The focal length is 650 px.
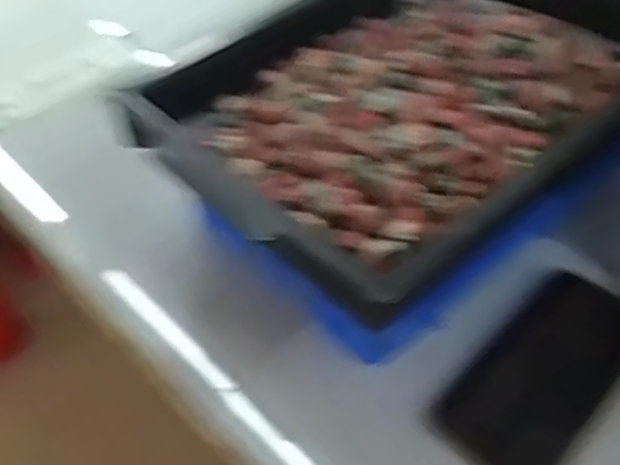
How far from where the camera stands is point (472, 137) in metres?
0.442

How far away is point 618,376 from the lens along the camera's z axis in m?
0.493

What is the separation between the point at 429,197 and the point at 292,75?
0.632 feet

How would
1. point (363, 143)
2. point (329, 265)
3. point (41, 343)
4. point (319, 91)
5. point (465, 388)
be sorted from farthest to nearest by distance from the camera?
point (41, 343)
point (465, 388)
point (319, 91)
point (363, 143)
point (329, 265)

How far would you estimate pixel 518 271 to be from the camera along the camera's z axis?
1.679 ft

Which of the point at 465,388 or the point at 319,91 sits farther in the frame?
the point at 465,388

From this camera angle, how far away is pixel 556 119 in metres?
0.503

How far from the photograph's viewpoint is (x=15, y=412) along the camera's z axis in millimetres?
1417

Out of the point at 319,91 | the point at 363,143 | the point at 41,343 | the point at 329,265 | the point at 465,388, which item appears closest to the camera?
the point at 329,265

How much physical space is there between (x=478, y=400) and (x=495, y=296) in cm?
10.0

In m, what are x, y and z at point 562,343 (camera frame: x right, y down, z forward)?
(0.191, 0.084, 0.511)

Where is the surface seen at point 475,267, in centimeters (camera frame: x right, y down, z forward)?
(13.2, 2.8, 53.6)

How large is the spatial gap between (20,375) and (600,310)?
4.217 ft

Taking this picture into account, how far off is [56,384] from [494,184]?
1.273 m

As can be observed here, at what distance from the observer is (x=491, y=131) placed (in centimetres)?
45.2

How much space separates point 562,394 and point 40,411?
4.075 feet

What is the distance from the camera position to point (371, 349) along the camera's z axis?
608mm

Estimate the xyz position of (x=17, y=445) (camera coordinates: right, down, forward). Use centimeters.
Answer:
(-65.4, 47.6, 141.7)

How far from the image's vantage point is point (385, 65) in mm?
526

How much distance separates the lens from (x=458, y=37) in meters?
0.555

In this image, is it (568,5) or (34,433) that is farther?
(34,433)

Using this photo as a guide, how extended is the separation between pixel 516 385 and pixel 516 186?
19.8 cm

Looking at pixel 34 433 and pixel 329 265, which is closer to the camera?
pixel 329 265
